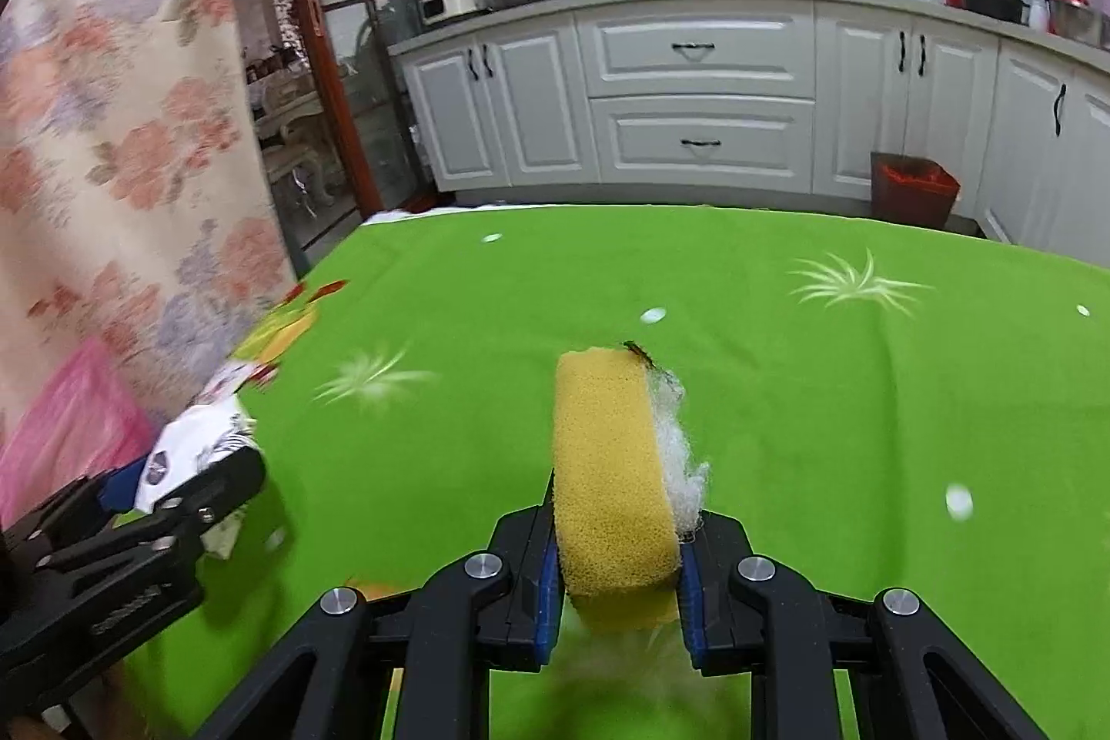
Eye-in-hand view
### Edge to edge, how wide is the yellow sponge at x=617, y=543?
2.3 cm

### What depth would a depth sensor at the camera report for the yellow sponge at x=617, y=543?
8.7 cm

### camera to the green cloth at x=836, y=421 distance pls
16.7 cm

